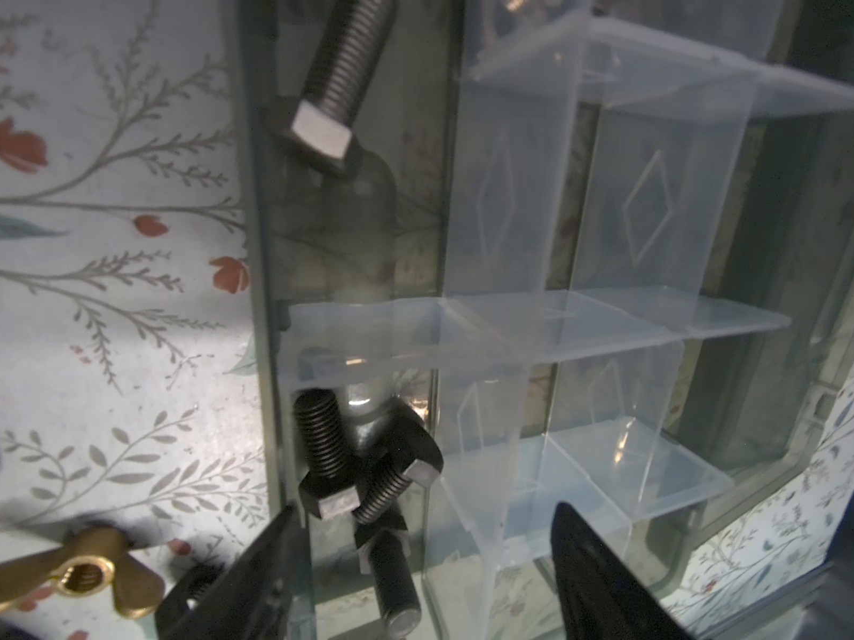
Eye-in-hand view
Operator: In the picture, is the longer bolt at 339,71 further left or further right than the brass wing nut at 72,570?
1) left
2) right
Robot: 2
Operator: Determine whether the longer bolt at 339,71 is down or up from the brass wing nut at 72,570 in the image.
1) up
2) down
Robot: 1
